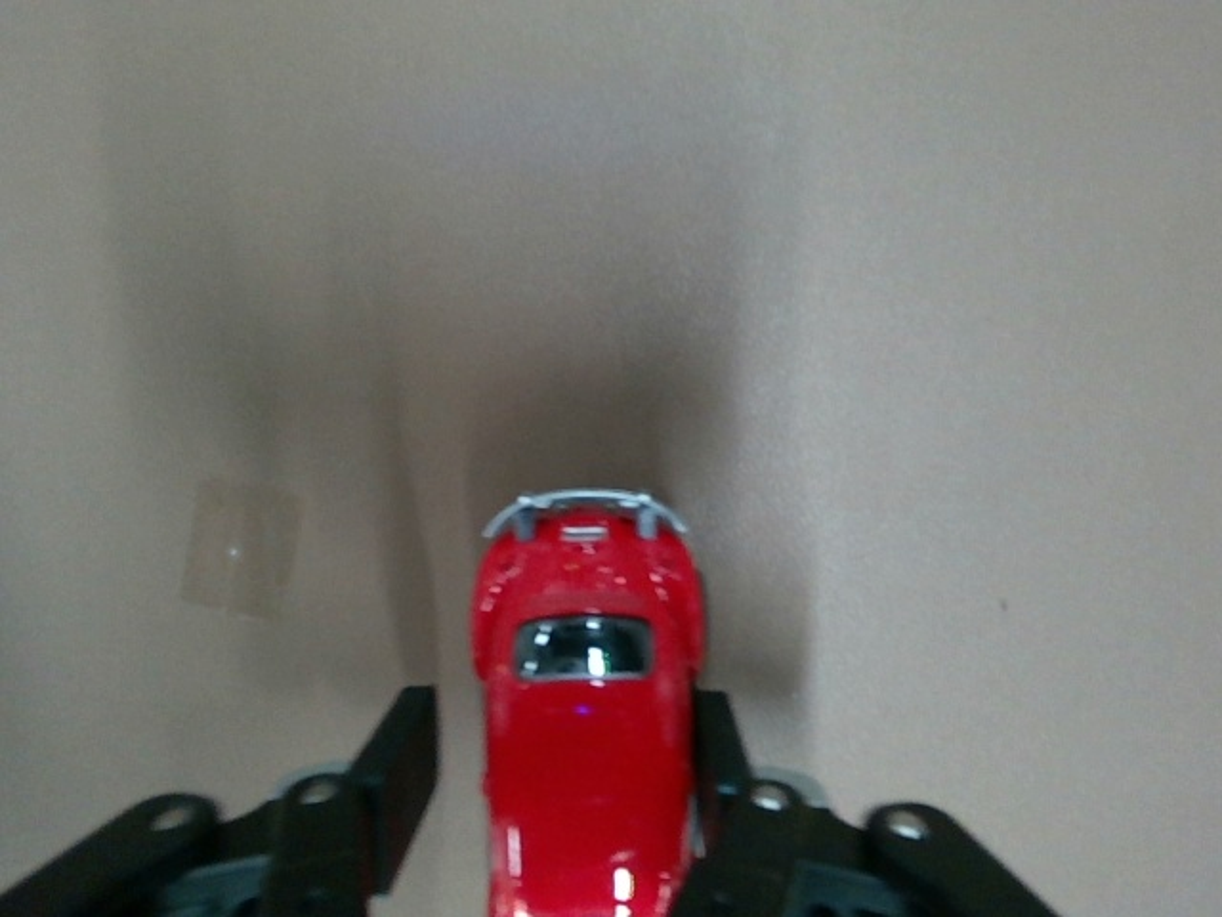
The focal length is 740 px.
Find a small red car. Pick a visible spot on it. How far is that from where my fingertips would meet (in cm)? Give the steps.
Where the fingertips would meet: at (567, 730), depth ≈ 16.4 cm
Small red car: at (587, 616), depth ≈ 13.0 cm
Forward = object depth - fingertip depth = 13.0 - 16.4 = -3.4 cm
Right of the fingertips ≈ 0.6 cm
Down from the fingertips ≈ -3.3 cm
Straight-line distance = sqrt(forward^2 + right^2 + down^2) = sqrt((-3.4)^2 + 0.6^2 + (-3.3)^2) = 4.8 cm
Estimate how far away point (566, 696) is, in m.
0.126
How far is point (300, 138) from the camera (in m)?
0.147
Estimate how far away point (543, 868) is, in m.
0.127
